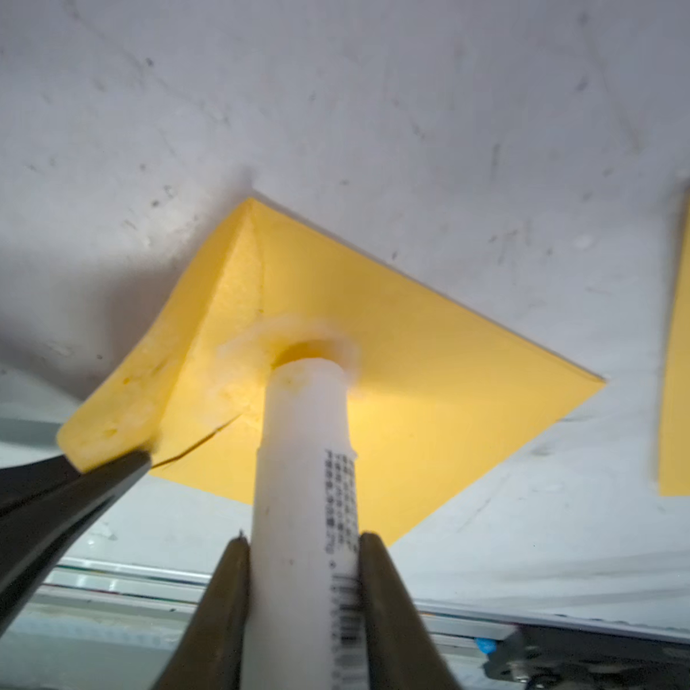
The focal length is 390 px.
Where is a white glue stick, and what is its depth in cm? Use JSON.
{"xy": [305, 631], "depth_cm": 6.9}
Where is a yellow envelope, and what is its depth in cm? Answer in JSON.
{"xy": [458, 391], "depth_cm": 11.7}
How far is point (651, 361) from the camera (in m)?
0.106
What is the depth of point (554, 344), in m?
0.104
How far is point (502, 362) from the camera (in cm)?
10.9
